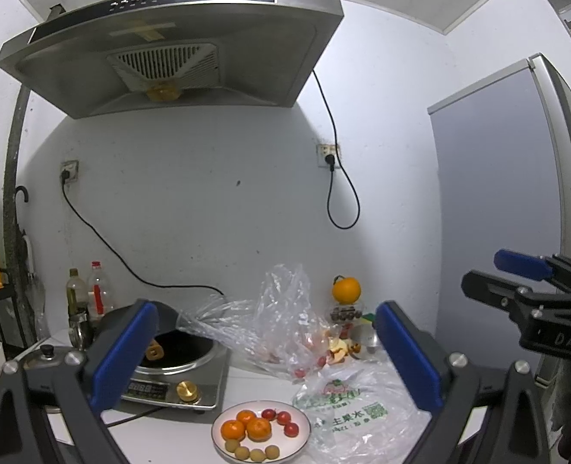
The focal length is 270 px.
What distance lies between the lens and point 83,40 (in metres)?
0.352

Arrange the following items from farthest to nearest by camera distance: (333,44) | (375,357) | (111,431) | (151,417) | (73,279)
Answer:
1. (333,44)
2. (73,279)
3. (375,357)
4. (151,417)
5. (111,431)

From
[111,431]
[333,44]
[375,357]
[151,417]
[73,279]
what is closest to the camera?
[111,431]

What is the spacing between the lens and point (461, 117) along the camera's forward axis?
0.660 meters

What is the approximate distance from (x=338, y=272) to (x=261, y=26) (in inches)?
32.55

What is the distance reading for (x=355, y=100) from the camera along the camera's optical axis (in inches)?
38.38

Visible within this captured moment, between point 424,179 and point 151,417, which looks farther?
point 424,179

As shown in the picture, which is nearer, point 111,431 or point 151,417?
point 111,431

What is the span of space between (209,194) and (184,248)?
206 mm

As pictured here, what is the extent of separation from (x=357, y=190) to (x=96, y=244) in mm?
997

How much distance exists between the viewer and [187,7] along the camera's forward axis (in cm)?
36.0

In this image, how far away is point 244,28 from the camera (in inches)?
18.73

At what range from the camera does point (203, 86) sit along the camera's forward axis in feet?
2.517

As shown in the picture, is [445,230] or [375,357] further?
[445,230]

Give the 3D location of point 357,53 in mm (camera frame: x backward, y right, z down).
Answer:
(-979, 346, -811)

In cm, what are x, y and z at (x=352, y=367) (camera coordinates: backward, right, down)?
(-53.4, 15.7, 30.6)

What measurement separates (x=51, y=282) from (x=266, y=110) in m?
1.094

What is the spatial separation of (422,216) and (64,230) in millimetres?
1462

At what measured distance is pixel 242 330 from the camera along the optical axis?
679 millimetres

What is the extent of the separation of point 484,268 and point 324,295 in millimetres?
579

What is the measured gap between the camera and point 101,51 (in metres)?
0.435

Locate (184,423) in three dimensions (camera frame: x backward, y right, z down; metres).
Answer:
(-0.402, -0.195, 0.389)

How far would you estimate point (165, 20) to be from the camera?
390 mm
